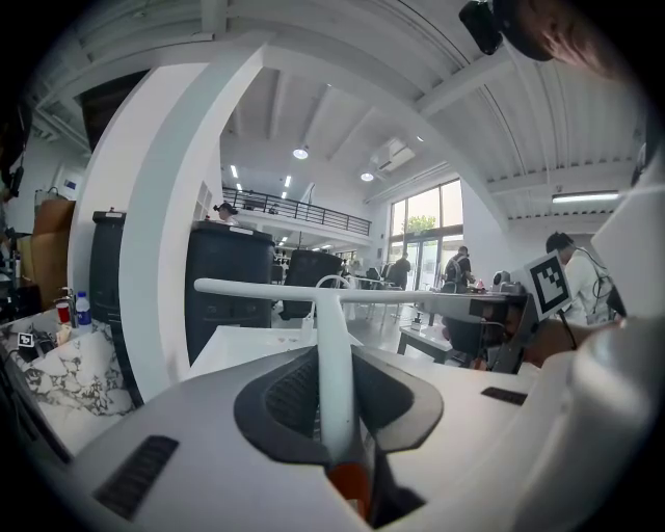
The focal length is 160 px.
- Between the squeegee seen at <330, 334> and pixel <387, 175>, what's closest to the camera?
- The squeegee seen at <330, 334>
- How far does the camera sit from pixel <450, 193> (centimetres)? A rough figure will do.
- 411 cm
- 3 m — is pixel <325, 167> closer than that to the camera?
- No
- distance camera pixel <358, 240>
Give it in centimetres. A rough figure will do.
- 687 cm
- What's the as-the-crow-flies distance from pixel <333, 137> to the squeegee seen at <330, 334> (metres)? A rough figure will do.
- 6.27 m
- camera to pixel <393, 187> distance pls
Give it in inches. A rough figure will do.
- 217 in
